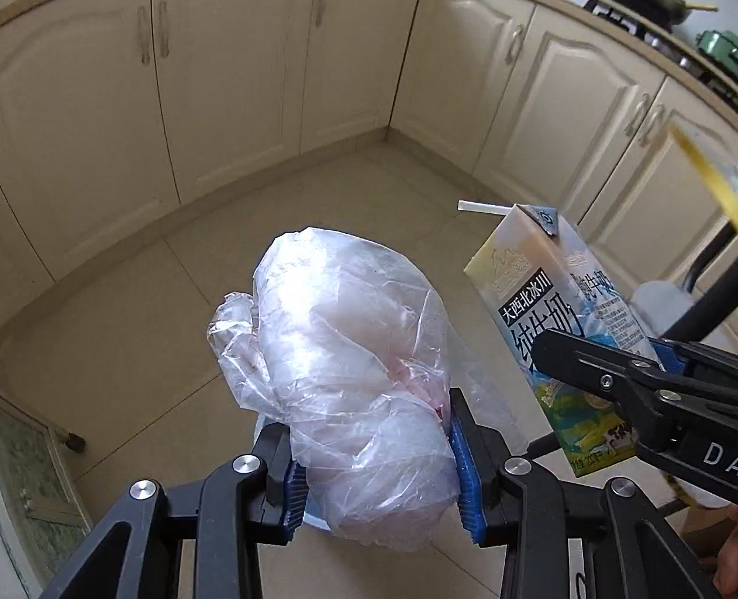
What's the depth to the spot at pixel (x=141, y=68)? Use metres. Reply in plain English. Answer: Approximately 0.547 meters.
Let me know how far beyond the spot at pixel (x=558, y=300) the spot at pixel (x=448, y=264) sits along the viewing direction. Use metres. Reply in plain English. Answer: Estimated 0.875 meters.
Which object has the greater depth, the spot at pixel (x=317, y=196) or the spot at pixel (x=149, y=454)? Reply in plain English. Answer: It would be the spot at pixel (x=317, y=196).
Measure how far the spot at pixel (x=187, y=243) and the spot at pixel (x=317, y=196) are from each other. Use metres. Reply in plain English. Answer: Around 0.430 meters.
Does the spot at pixel (x=187, y=243) fall at a range of less than 0.4 meters from the camera? (Y/N) Answer: N
how far is it the spot at pixel (x=558, y=300) to the spot at pixel (x=448, y=264)
Use metres. Reply in plain English. Answer: Around 0.890 meters, point to point.
Report the point-to-point distance between the spot at pixel (x=438, y=259) and the spot at pixel (x=149, y=454). Use metres. Reply in plain English. Answer: Straight line: 0.906 meters.
what depth is the spot at pixel (x=438, y=259) at
Use metres. Reply in plain English. Answer: 1.051 meters or so.
